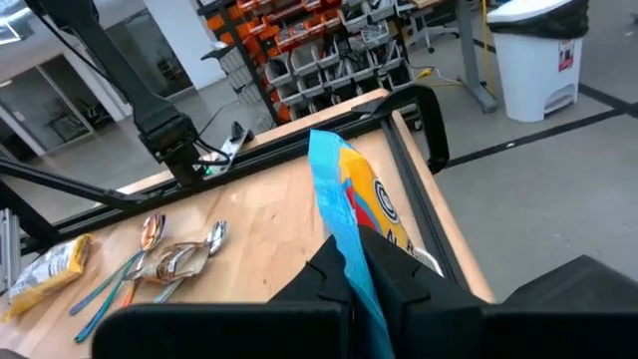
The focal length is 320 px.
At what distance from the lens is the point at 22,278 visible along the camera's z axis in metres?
0.51

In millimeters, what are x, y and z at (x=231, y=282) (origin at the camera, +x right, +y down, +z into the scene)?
(-99, 113, 359)

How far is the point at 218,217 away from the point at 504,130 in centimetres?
189.5

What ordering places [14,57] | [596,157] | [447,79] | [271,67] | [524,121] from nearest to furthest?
[596,157], [524,121], [271,67], [447,79], [14,57]

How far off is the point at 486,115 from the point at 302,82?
1.23 m

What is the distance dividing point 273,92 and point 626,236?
7.671 feet

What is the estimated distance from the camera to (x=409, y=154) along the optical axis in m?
0.40

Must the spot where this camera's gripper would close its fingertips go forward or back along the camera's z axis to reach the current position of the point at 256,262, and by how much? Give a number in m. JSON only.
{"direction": "forward", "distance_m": 0.262}

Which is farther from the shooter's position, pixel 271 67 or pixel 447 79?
pixel 447 79

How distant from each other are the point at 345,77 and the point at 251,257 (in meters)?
1.86

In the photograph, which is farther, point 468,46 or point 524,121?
point 468,46

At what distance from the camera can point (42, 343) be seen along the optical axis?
40.7cm

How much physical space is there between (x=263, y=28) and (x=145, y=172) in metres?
2.29

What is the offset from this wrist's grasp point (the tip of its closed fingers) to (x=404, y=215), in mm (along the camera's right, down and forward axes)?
(77, 17, 226)

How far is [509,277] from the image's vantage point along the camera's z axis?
1143mm

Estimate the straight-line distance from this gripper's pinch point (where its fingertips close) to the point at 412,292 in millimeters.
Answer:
49

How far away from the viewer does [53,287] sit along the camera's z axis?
19.35 inches

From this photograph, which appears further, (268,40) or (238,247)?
(268,40)

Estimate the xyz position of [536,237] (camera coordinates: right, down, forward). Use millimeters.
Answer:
(837, 216, 1231)

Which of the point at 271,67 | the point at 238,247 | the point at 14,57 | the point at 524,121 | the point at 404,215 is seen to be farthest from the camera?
the point at 14,57

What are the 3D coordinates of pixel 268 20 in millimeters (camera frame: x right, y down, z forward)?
(-334, -1040, 2059)

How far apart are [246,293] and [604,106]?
219.2 centimetres

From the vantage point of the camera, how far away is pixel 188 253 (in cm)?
38.6

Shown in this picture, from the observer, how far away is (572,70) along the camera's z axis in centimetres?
169.1

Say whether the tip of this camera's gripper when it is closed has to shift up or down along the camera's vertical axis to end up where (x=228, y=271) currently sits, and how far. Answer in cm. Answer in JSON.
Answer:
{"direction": "down", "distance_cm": 8.7}

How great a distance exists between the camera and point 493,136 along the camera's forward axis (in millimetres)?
1876

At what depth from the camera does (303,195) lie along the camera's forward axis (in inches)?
17.70
